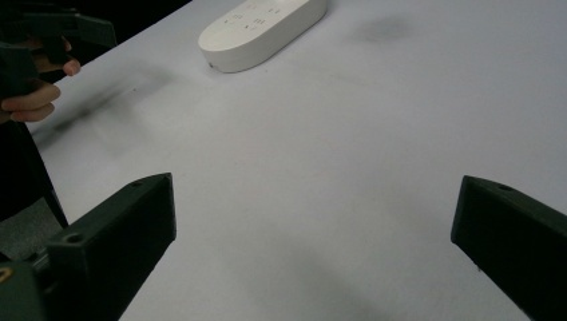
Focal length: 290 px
which nearer the point at 191,161 vs the point at 470,96: the point at 470,96
the point at 518,222 / the point at 174,40 distance: 48.5 cm
the point at 296,72 depth estimate: 29.9 cm
nearer item, the point at 318,241 vs the point at 18,70: the point at 318,241
farther object (the point at 174,40 | the point at 518,222): the point at 174,40
the point at 318,241 / the point at 296,72 distance: 18.5 cm
